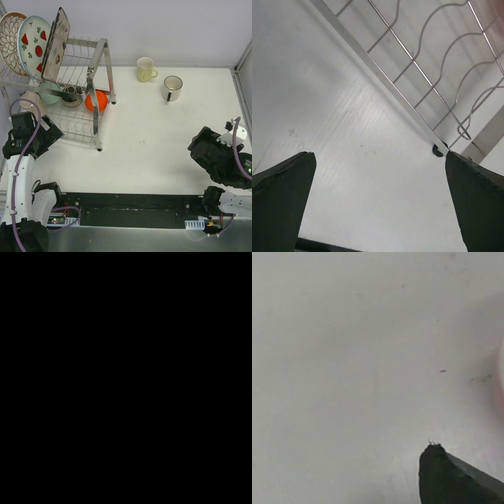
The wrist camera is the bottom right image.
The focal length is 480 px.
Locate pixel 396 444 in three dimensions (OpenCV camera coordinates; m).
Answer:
(0.011, 0.046, 0.340)

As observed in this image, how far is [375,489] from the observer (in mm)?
334

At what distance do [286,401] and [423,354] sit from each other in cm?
10.5

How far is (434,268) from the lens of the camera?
36.6 cm

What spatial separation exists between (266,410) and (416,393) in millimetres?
112

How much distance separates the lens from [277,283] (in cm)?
38.4

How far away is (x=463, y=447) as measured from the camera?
13.11 inches

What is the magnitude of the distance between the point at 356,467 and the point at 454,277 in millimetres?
152

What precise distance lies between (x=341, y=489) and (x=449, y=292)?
0.159 metres

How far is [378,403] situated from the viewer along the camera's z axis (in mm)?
349

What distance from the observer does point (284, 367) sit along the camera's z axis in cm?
36.6

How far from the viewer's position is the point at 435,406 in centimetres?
34.2

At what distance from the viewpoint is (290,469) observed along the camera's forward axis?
13.65 inches

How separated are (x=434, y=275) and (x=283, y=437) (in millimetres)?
161

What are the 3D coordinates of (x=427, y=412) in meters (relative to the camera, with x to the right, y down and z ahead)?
(0.032, 0.024, 0.342)

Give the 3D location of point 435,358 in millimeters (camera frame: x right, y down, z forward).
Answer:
(38, -13, 350)

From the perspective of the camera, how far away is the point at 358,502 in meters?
0.334

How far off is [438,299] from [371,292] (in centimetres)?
4.9
